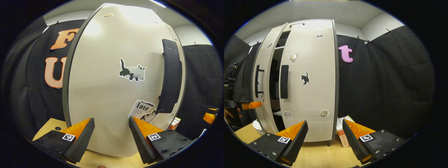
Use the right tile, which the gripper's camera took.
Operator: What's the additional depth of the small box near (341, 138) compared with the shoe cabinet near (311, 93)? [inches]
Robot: 3.7
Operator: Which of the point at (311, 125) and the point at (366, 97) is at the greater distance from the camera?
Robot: point at (366, 97)
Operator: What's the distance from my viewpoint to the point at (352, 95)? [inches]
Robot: 38.1
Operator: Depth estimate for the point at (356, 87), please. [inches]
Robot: 38.8
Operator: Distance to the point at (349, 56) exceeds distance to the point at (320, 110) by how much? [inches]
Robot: 28.1
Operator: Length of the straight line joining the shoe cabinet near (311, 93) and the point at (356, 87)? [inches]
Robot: 31.0
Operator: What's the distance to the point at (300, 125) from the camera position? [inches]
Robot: 4.4
